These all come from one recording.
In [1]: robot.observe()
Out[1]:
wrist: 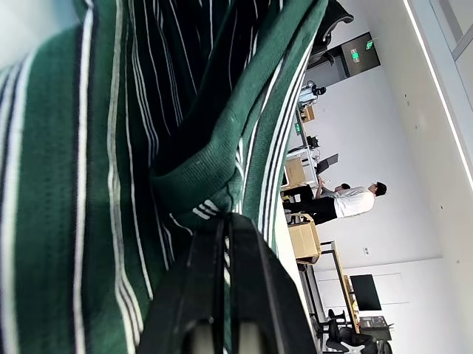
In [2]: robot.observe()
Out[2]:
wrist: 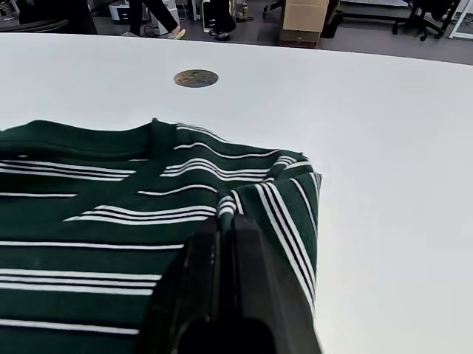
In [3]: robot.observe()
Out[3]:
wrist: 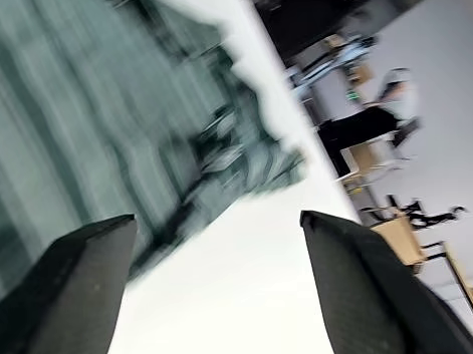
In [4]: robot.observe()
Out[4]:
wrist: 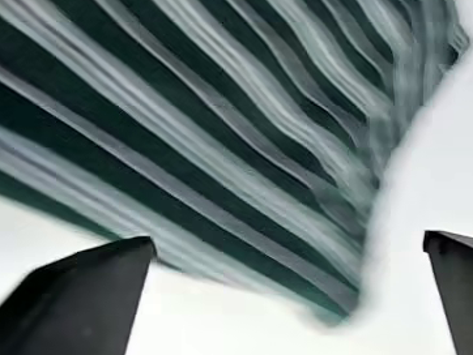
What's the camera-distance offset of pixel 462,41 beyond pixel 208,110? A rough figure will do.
Approximately 0.12 metres.
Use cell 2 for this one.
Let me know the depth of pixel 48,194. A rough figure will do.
Approximately 0.17 metres.
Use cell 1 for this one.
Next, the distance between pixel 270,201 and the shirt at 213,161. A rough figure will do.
Approximately 0.06 metres.
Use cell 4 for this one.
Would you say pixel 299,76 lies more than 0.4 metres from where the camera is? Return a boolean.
False
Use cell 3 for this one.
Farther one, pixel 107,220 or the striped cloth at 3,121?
The striped cloth at 3,121.
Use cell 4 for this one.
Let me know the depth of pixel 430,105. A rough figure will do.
Approximately 0.29 metres.
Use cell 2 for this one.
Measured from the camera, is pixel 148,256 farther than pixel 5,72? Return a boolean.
False
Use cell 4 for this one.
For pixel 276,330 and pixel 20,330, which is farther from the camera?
Pixel 276,330.
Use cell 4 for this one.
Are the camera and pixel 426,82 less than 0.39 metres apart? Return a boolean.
True
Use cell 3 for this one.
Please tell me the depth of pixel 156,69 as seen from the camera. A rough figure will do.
Approximately 0.28 metres.
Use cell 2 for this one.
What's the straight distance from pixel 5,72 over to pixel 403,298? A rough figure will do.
Approximately 0.54 metres.
